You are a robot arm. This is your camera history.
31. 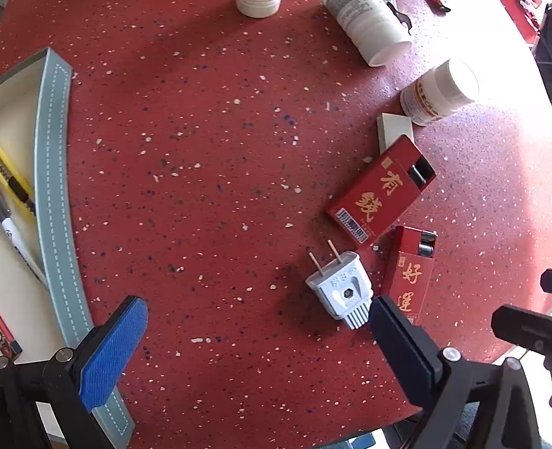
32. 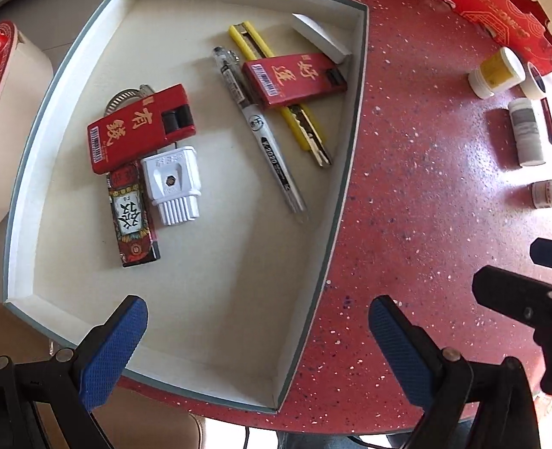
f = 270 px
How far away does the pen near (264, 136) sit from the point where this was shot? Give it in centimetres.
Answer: 15.1
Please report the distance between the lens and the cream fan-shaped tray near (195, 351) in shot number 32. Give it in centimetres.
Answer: 15.4
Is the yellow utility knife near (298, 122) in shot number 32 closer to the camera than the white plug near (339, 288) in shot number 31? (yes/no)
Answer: No
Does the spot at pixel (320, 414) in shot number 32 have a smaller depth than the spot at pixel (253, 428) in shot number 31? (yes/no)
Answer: No
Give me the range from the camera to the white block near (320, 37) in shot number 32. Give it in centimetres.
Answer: 14.7
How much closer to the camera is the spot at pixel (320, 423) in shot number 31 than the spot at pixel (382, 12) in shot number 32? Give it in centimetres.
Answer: 3.8
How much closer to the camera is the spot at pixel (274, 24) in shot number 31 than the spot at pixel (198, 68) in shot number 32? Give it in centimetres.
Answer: 2.6
